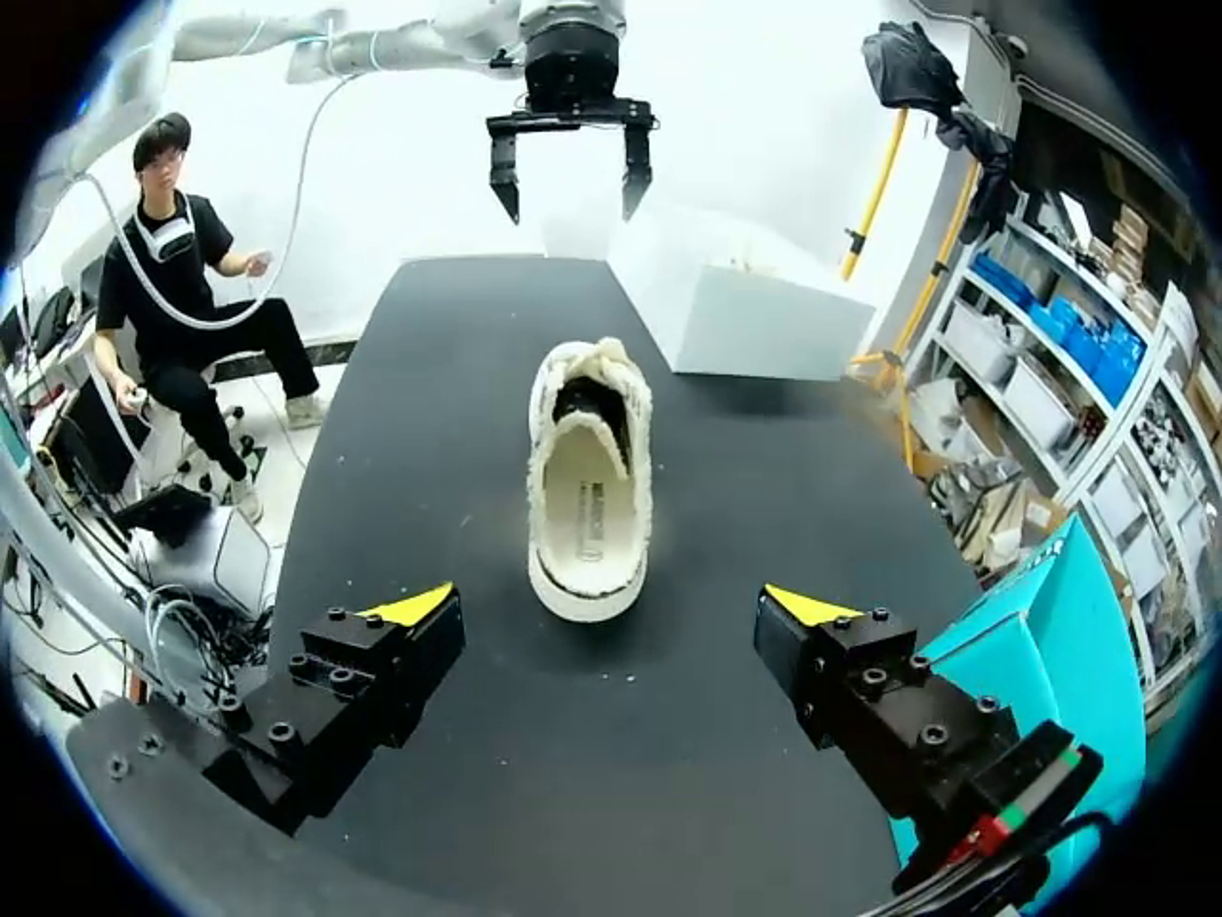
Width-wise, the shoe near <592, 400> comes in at 7.5 cm.
